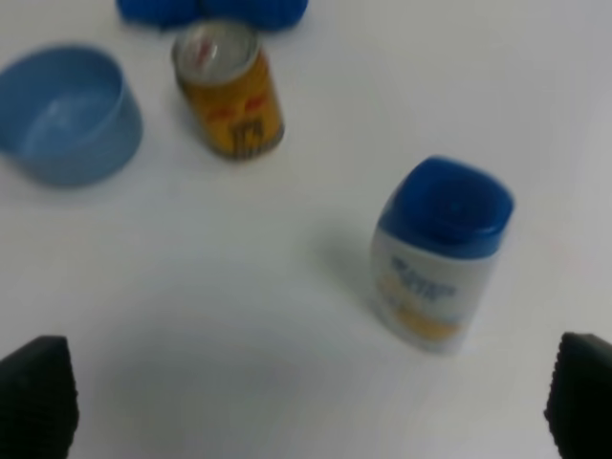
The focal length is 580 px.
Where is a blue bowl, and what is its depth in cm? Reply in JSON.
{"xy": [67, 114], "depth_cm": 49.1}
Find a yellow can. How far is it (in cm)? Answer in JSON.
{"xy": [228, 88], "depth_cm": 38.5}
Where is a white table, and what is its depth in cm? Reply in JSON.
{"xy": [240, 316], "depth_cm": 38.8}
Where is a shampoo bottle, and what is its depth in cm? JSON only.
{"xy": [440, 252], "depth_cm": 23.9}
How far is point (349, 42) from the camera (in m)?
0.515
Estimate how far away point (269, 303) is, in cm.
39.1
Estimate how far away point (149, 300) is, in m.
0.399
